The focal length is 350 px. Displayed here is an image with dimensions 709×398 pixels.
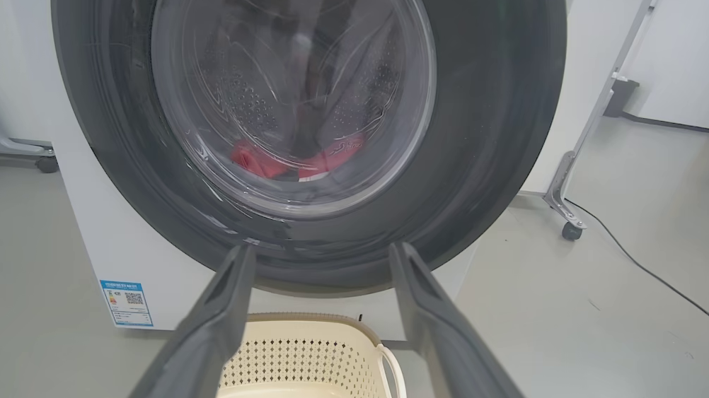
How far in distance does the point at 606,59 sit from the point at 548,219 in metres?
0.488

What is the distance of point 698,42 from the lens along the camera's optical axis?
7.740ft

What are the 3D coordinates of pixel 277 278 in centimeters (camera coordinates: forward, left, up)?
(40.3, 9.2, -9.5)

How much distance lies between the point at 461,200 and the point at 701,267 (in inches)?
48.91

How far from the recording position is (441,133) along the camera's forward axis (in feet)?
1.268

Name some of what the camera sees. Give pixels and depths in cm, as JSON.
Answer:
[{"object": "clothes", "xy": [259, 160], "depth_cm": 42.9}]

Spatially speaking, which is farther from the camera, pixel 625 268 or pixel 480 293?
pixel 625 268

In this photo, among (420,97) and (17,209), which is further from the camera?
(17,209)

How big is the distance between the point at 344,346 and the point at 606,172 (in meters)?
1.694

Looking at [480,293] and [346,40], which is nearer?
[346,40]

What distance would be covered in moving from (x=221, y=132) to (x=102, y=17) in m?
0.159

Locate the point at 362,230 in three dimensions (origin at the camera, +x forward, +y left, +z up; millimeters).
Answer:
(415, -9, -38)

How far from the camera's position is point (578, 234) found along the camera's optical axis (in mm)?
1072

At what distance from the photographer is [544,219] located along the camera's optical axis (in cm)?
118.2

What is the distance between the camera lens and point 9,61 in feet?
2.633

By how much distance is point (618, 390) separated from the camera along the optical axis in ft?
2.161

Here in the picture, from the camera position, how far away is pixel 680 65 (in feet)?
7.967

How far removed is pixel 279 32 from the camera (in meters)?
0.377
